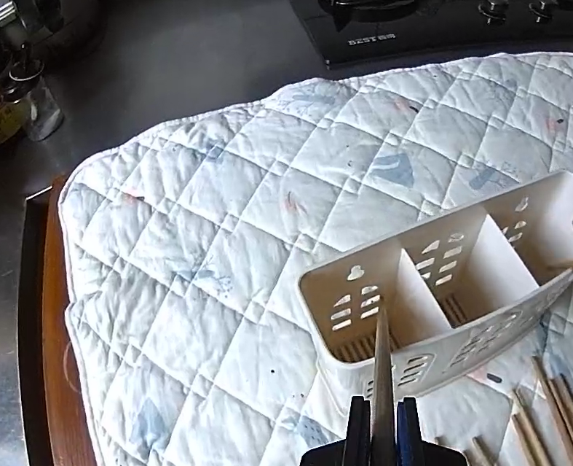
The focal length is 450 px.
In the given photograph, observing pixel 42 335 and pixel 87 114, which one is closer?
pixel 42 335

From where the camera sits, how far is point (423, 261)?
0.915ft

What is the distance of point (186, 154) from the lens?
49.6 centimetres

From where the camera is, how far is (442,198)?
424mm

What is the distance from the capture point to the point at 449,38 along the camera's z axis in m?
0.618

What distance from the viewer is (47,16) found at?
22.94 inches

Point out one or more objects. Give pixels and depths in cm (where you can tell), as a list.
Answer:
- white utensil caddy [445,294]
- quilted mat [205,235]: 43.6 cm
- dark chopstick [381,367]

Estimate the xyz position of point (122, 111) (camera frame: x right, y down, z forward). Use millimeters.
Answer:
(-240, -176, 603)

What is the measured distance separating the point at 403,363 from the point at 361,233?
205 mm

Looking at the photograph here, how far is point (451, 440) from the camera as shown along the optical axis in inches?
11.77

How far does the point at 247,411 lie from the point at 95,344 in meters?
0.164

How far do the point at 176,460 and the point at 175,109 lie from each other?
436mm

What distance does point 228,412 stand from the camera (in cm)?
34.1

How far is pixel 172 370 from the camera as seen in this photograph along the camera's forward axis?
368mm

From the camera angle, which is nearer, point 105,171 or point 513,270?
point 513,270

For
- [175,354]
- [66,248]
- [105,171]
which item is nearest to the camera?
[175,354]

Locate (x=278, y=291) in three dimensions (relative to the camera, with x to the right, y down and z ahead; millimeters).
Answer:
(-7, 50, 393)

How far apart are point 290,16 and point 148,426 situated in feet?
2.049
